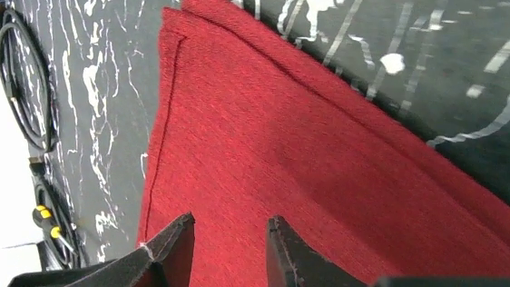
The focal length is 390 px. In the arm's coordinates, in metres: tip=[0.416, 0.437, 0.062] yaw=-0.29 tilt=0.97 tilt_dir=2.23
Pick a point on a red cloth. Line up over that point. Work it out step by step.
Red cloth: at (274, 144)
Where the gripper would land: (296, 196)
Offset right in the picture ≈ -0.013 m
Offset up in the picture ≈ 0.020 m
Picture right, in the arm's axes = (cos(yaw), sin(yaw)) = (cos(-0.29), sin(-0.29)) = (0.958, -0.286)
Picture up, in the arm's axes = (-sin(yaw), cos(yaw)) = (0.286, 0.958)
Move = offset right · picture right + offset up · picture up = -0.013 · (0.958, -0.286) + 0.020 · (0.286, 0.958) = (-0.007, 0.023) m
New position = tip + move = (0.416, 0.437) + (-0.007, 0.023) = (0.409, 0.460) m
Distance to move = √((-0.007)² + 0.023²) = 0.024 m
Lined up to begin with (within 0.02 m)? 0.024 ≥ 0.02, so no
